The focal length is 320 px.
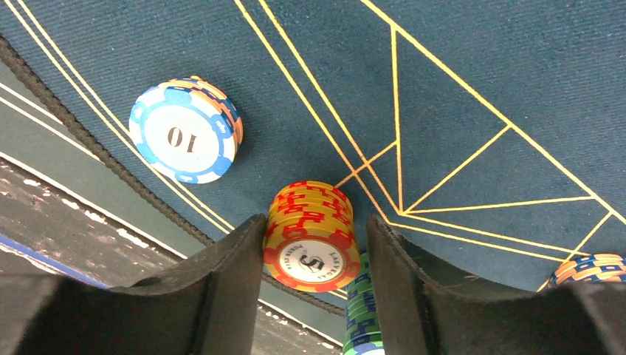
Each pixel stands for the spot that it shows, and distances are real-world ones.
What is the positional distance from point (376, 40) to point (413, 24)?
1.3cm

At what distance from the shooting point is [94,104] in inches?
5.27

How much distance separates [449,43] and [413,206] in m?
0.074

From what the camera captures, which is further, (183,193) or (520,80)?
(183,193)

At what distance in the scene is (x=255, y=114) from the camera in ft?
0.429

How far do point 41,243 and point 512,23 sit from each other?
269 mm

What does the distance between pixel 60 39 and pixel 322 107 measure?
102 millimetres

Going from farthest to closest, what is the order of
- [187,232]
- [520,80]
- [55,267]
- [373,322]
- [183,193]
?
[55,267] → [187,232] → [183,193] → [373,322] → [520,80]

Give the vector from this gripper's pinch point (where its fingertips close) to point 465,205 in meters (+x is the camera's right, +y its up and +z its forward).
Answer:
(0.070, 0.015, 0.001)

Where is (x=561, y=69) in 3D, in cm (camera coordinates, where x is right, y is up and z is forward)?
(8.5, 3.9, 11.1)

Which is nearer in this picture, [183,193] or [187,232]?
[183,193]

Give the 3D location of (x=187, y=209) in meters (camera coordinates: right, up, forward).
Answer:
(-0.068, -0.014, 0.166)

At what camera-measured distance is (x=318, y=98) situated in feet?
0.408

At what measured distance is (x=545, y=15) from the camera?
0.102 meters

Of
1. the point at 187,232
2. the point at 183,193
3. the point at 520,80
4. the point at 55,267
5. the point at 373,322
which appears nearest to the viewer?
the point at 520,80

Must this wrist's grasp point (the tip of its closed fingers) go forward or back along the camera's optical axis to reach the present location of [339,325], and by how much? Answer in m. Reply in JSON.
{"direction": "forward", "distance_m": 0.081}

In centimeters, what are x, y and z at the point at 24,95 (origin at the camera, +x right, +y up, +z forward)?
(-12.8, 3.8, 13.8)

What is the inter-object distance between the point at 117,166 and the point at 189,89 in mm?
70

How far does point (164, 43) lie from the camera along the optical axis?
4.59 inches

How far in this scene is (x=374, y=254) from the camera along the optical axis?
11.5 cm

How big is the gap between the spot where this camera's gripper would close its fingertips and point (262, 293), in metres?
0.087

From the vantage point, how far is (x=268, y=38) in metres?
0.113

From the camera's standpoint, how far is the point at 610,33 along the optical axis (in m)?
0.103

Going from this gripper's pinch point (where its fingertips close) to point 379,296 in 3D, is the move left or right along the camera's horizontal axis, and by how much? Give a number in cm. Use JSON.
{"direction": "right", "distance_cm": 2.2}

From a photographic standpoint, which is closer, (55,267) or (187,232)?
(187,232)

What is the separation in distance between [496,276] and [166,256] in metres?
0.194

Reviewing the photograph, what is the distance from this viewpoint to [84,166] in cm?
16.0
